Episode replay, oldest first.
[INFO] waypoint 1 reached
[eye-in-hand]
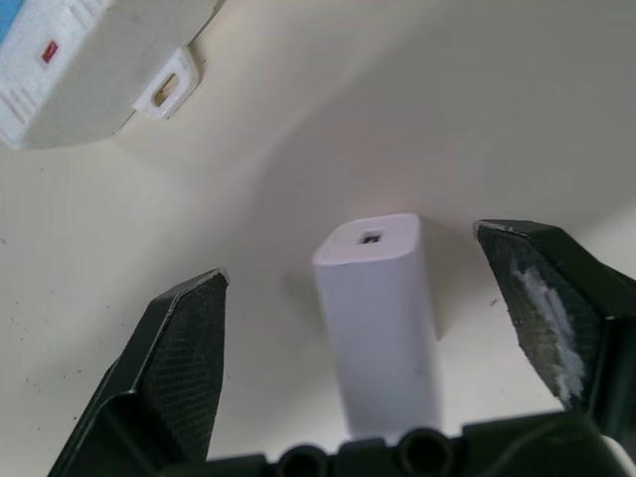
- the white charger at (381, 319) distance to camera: 8.5 centimeters
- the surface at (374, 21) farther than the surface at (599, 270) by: 3.2 centimeters
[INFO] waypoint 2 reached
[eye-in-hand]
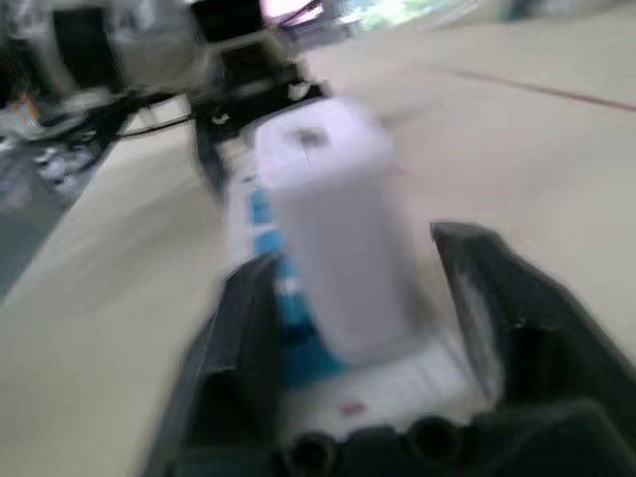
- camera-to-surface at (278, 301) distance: 8.4 centimeters
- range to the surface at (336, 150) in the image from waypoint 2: 7.2 centimeters
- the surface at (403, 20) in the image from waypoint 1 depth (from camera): 9.6 centimeters
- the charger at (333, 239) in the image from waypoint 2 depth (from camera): 7.6 centimeters
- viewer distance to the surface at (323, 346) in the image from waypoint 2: 9.0 centimeters
